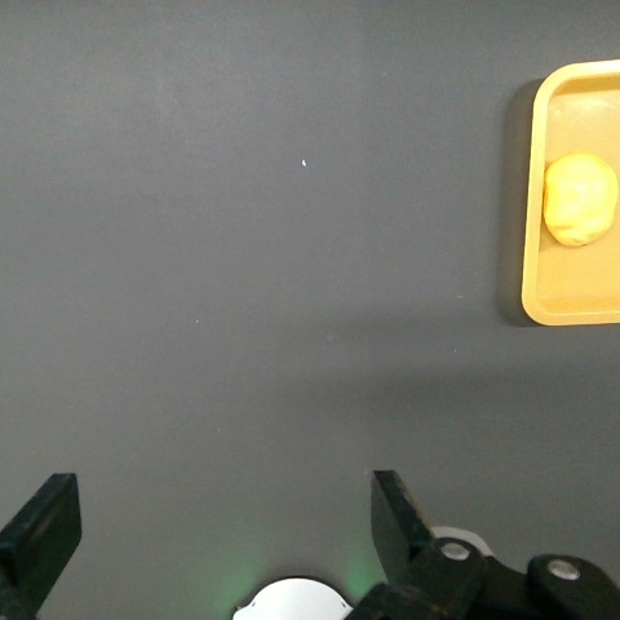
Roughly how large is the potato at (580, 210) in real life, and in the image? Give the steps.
Actual size: about 9.2 cm
Edge pixels: (580, 153), (580, 246)
Size in the image = 246 - 153 = 93 px
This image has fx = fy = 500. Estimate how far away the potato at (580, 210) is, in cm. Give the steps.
Distance = focal length * actual size / size in the image = 500 * 9.2 / 93 = 49.5 cm
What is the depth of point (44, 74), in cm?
54.1
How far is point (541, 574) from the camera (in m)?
0.097
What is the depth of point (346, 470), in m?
0.638
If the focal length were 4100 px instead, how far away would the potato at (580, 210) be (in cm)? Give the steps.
Distance = focal length * actual size / size in the image = 4100 * 9.2 / 93 = 405.6 cm
